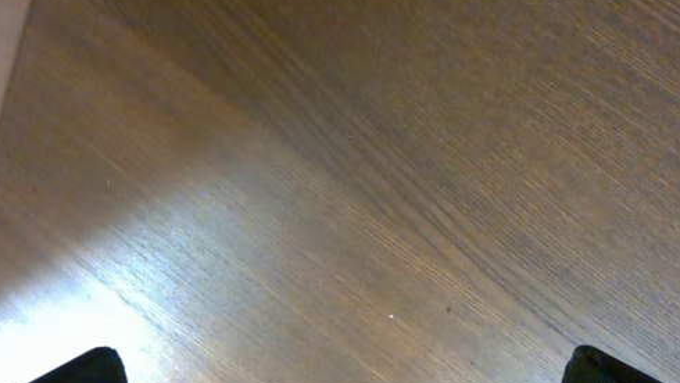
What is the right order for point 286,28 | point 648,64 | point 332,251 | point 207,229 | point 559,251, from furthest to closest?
point 207,229 > point 332,251 > point 286,28 > point 559,251 > point 648,64

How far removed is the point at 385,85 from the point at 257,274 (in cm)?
16.2

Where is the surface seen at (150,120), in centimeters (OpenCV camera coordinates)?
(-13.5, -5.1, 32.7)

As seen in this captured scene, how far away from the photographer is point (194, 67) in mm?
306

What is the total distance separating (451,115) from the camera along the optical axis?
26.1 centimetres

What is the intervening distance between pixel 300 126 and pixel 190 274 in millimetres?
150

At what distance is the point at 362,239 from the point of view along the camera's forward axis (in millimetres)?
296

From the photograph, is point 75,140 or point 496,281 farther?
point 75,140

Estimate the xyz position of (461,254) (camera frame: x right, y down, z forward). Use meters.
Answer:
(0.076, 0.039, 0.278)

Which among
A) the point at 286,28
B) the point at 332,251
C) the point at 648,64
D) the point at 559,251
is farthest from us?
the point at 332,251

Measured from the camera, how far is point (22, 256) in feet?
1.337

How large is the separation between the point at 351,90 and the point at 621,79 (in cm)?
14.6

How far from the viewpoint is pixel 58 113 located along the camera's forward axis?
13.92 inches

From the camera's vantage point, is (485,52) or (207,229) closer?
(485,52)

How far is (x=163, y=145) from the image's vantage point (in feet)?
1.079

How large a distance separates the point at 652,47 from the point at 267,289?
276 millimetres

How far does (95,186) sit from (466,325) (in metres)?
0.299

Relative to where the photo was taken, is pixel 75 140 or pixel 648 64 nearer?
pixel 648 64

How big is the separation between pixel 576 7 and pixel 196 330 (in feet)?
1.119

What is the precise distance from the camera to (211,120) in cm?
31.1

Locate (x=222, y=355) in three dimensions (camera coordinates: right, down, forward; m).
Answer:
(-0.094, 0.132, 0.359)

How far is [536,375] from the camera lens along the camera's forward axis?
0.280 meters

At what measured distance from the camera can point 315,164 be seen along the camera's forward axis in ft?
0.966
